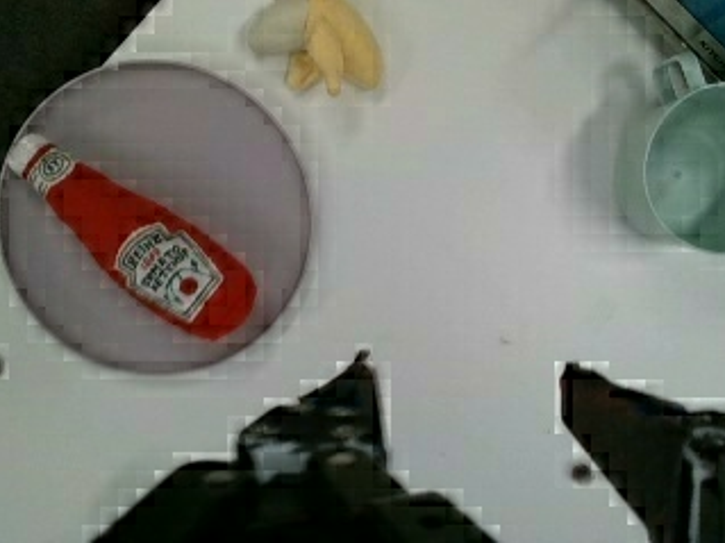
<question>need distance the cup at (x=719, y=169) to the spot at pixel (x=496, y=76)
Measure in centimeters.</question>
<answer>18.7 cm</answer>
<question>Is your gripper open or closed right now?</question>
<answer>My gripper is open, with a wide gap between its fingers.</answer>
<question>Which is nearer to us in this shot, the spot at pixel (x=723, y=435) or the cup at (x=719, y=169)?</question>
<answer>The spot at pixel (x=723, y=435)</answer>
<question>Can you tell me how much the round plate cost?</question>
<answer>No, I can't tell its price from what I see.</answer>
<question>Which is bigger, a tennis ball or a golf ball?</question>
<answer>A tennis ball</answer>
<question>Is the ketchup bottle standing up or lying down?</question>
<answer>Lying down</answer>
